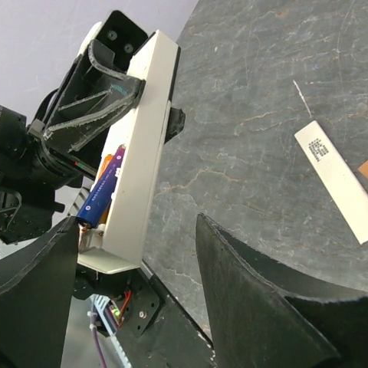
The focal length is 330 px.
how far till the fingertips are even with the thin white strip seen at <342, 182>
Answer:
Roughly 0.135 metres.
